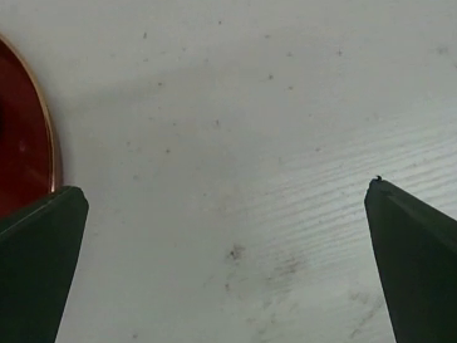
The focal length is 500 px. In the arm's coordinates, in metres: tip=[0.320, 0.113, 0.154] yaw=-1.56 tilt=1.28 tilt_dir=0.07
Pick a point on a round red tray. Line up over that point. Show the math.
Round red tray: at (19, 171)
Spot straight below the gripper: (284, 259)
Gap right in the image ≈ -0.167 m
Gap up in the image ≈ 0.061 m
Image right, in the arm's axes = (cos(yaw), sin(yaw)) = (cos(-1.56), sin(-1.56)) = (0.011, -1.000)
Image up, in the arm's axes = (-sin(yaw), cos(yaw)) = (1.000, 0.011)
Move = gap right × image right + gap up × image up = -0.167 × (0.011, -1.000) + 0.061 × (1.000, 0.011) = (0.059, 0.168) m
New position = tip + move = (0.320, 0.113) + (0.059, 0.168) = (0.379, 0.281) m
Length of the move = √(0.059² + 0.168²) = 0.178 m
Already lined up (within 0.02 m)? 0.178 ≥ 0.02, so no
